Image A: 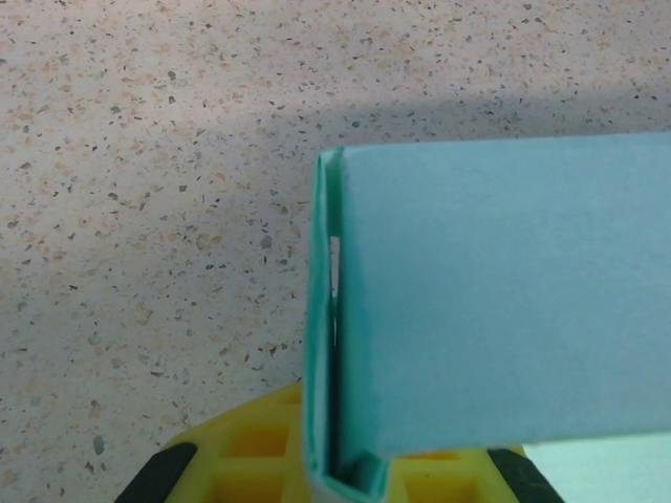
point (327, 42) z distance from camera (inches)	7.1
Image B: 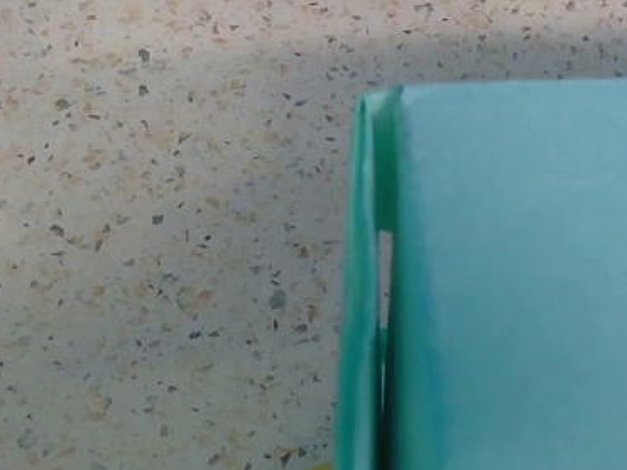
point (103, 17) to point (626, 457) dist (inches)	7.5
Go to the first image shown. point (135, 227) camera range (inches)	5.9
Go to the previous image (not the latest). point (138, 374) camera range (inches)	5.4
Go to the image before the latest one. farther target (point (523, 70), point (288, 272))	point (523, 70)
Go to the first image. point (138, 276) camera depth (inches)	5.7
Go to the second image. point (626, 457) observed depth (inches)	2.5
